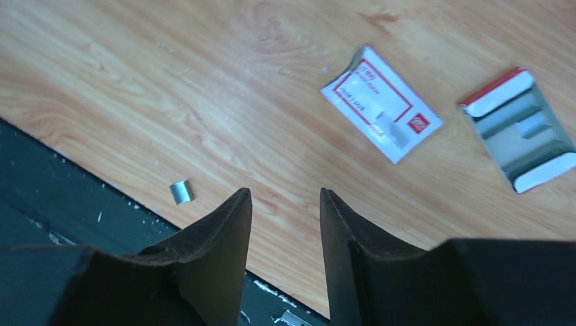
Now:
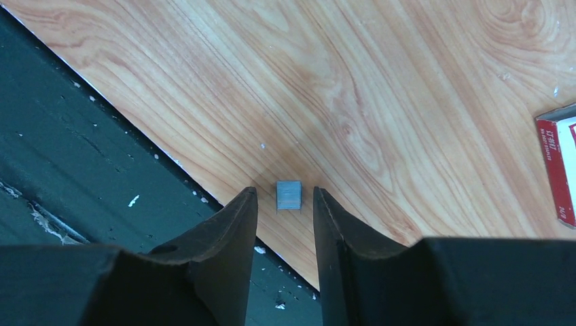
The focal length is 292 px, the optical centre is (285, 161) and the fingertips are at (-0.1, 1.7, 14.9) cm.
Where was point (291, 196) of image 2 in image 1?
[183, 192]
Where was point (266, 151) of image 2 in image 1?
[159, 166]
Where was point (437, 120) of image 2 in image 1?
[252, 114]
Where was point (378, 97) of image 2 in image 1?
[209, 112]
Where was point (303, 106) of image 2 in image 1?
[169, 131]
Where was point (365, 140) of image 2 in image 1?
[214, 142]
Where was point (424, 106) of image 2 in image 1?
[239, 107]
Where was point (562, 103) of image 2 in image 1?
[335, 75]
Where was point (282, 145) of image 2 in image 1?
[167, 159]
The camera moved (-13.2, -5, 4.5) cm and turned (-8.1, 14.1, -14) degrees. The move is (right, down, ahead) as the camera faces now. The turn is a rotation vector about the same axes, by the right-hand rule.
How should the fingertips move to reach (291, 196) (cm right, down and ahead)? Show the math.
Same point in image 1: (183, 192)
Lens distortion: small
Without the rotation = (183, 192) rotated by (8.1, -14.1, 14) degrees = (93, 114)
Parallax in x = 93 - 291 = -198 px
Pixels from centre = 93 - 285 = -192 px
Depth = (focal length × move right - pixels from centre × move ahead) / parallax = (292 × (-13.2) - (-192) × 4.5) / (-198) = (-3854.4 - (-864)) / (-198) = -2990.4 / (-198) = 15.1 cm
Right of the camera = (x - centre x) × depth / focal length = (291 - 285) × 15.1 / 292 = 0.3 cm
Down from the camera = (y - centre y) × depth / focal length = (196 - 161) × 15.1 / 292 = 1.8 cm
From the fingertips = (right, down, depth) - fingertips = (0.3, 1.8, 15.1) - (-0.1, 1.7, 14.9) = (0.4, 0.1, 0.2) cm
Between the fingers? yes
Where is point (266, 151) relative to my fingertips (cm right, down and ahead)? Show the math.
Same point in image 1: (159, 166)
Lens distortion: small
Without the rotation = (159, 166) rotated by (8.1, -14.1, 14) degrees = (68, 76)
Parallax in x = 68 - 266 = -198 px
Pixels from centre = 68 - 285 = -217 px
Depth = (focal length × move right - pixels from centre × move ahead) / parallax = (292 × (-13.2) - (-217) × 4.5) / (-198) = (-3854.4 - (-976.5)) / (-198) = -2877.9 / (-198) = 14.5 cm
Right of the camera = (x - centre x) × depth / focal length = (266 - 285) × 14.5 / 292 = -0.9 cm
Down from the camera = (y - centre y) × depth / focal length = (151 - 161) × 14.5 / 292 = -0.5 cm
From the fingertips = (right, down, depth) - fingertips = (-0.9, -0.5, 14.5) - (-0.1, 1.7, 14.9) = (-0.8, -2.2, -0.4) cm
Between the fingers? maybe
